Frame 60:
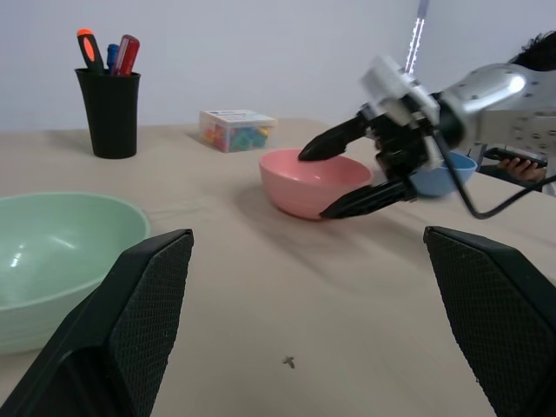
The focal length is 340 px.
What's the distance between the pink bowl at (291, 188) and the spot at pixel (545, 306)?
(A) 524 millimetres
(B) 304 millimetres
(B) 304 millimetres
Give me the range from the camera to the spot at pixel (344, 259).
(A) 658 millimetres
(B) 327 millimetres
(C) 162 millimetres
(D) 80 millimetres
(B) 327 millimetres
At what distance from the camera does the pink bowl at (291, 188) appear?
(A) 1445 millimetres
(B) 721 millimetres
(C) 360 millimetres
(C) 360 millimetres
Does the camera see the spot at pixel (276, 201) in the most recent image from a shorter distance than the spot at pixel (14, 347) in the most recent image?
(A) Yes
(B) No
(B) No
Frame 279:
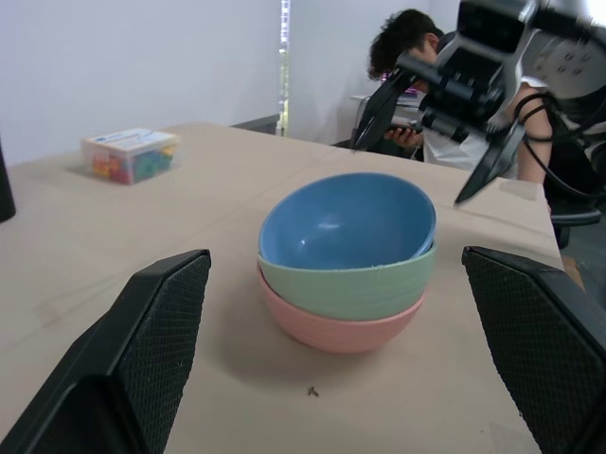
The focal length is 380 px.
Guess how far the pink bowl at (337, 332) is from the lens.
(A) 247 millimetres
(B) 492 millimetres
(A) 247 millimetres
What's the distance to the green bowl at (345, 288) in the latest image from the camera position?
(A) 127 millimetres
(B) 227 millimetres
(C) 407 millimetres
(B) 227 millimetres
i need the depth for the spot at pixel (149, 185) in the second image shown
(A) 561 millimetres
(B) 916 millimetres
(A) 561 millimetres
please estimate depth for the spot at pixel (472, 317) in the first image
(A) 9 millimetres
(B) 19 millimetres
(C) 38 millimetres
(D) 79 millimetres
(D) 79 millimetres
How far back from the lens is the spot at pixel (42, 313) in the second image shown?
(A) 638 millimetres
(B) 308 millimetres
(B) 308 millimetres
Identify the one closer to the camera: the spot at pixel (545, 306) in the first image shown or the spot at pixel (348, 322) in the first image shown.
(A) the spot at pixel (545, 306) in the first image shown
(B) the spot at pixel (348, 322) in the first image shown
(A) the spot at pixel (545, 306) in the first image shown
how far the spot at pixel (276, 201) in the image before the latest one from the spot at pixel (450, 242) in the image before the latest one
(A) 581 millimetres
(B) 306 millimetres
(B) 306 millimetres
